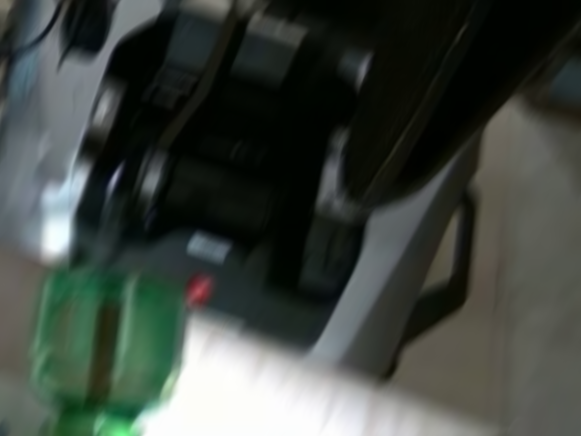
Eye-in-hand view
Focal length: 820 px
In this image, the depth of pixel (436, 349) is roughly 1.22 m.
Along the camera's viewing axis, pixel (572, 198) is 1.34 m out.
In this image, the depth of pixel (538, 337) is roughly 1.28 m.
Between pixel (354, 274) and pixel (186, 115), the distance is 0.24 m.
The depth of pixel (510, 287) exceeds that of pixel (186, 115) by 0.38 m.
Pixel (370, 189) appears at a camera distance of 0.12 m.
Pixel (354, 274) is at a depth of 0.90 m.
